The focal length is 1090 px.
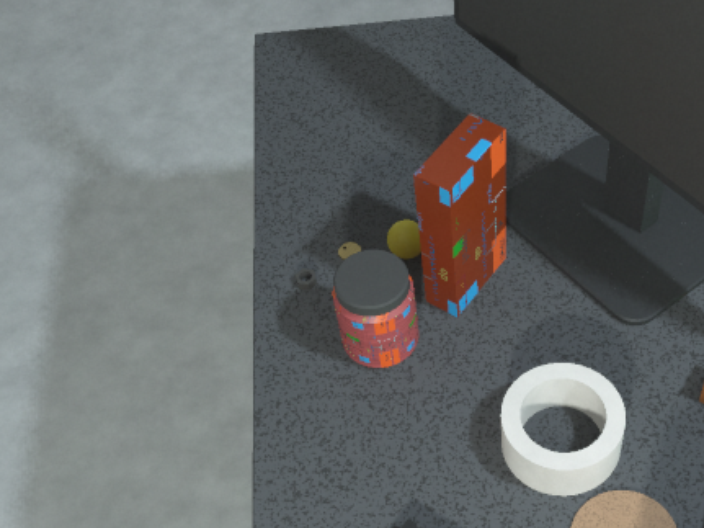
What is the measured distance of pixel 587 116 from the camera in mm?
1053

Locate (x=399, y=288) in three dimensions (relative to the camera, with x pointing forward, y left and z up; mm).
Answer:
(978, -43, -22)

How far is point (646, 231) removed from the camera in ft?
3.61

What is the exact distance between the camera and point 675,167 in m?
0.97

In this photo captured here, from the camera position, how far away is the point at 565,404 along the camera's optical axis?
0.99m

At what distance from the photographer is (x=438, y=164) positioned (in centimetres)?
94.9

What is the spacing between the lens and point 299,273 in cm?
111.6

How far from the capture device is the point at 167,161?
7.561 ft

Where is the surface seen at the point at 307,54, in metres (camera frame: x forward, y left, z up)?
(1.342, 0.052, 0.252)

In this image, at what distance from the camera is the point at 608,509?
919mm

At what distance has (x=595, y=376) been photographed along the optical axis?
95.4 cm
